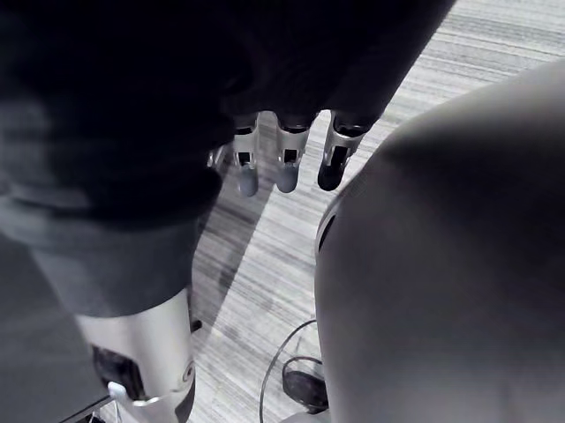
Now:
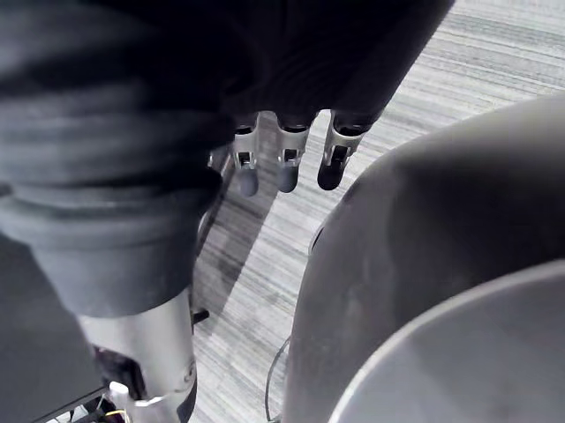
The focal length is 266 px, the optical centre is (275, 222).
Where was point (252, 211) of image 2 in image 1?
[244, 217]
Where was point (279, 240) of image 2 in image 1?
[272, 245]
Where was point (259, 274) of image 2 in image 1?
[253, 281]
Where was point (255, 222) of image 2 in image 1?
[247, 227]
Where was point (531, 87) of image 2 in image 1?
hidden
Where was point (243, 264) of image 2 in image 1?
[235, 271]
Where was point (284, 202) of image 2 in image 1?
[277, 206]
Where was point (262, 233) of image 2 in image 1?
[254, 238]
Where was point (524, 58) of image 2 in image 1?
[512, 54]
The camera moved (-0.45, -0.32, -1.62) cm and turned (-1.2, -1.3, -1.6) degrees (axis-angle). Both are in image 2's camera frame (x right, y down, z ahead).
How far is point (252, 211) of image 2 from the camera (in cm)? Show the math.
Match in image 1: (244, 217)
Lens distortion: small
Corrected for the turn = (244, 217) rotated by (1.2, 1.3, 1.6) degrees = (250, 211)
Parallax in x = 250 - 252 = -2 px, too small to triangulate
Depth by eye ≈ 70.2 cm
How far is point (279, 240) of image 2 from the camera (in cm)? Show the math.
Match in image 1: (272, 245)
Lens distortion: small
Corrected for the turn = (272, 245) rotated by (1.2, 1.3, 1.6) degrees = (277, 239)
Parallax in x = 277 - 279 = -2 px, too small to triangulate
Depth by eye ≈ 67.0 cm
